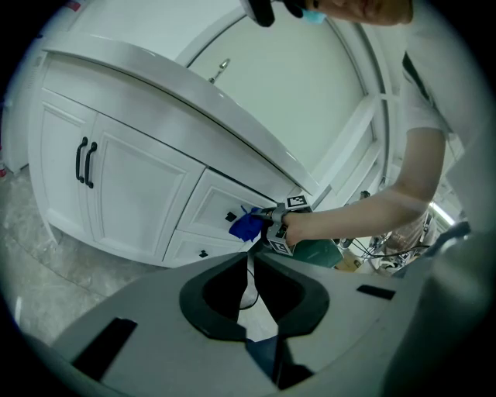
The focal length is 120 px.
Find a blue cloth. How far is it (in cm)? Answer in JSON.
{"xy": [246, 228], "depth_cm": 35.2}
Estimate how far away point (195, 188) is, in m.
0.283
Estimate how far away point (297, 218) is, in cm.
27.1
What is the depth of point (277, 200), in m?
0.415
